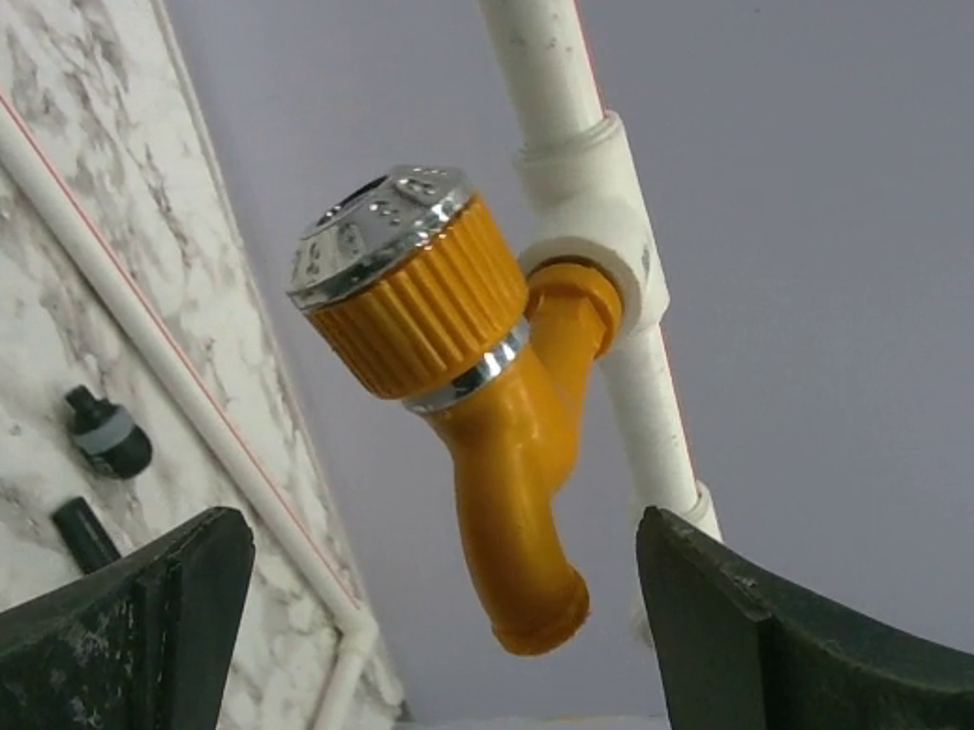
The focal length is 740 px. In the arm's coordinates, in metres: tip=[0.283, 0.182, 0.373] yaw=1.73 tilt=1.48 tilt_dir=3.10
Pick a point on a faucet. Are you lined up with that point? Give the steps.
Faucet: pixel (490, 406)
Going straight down, the gripper lands at: (438, 516)
Offset right in the image ≈ -0.015 m (measured in the arm's xy plane; from this camera angle, the point appears right of the landing spot)
Offset up in the image ≈ 0.014 m
Image right, in the arm's axes = (cos(yaw), sin(yaw)) = (cos(1.73), sin(1.73)) = (-0.159, 0.987)
Image up, in the arm's axes = (-sin(yaw), cos(yaw)) = (-0.987, -0.159)
Move = offset right · image right + offset up · image up = -0.015 · (-0.159, 0.987) + 0.014 · (-0.987, -0.159) = (-0.011, -0.017) m
New position = tip + move = (0.283, 0.182) + (-0.011, -0.017) = (0.272, 0.165) m
Length of the move = √((-0.011)² + (-0.017)²) = 0.02025 m
Lined up (within 0.02 m)? 0.02025 ≥ 0.02, so no
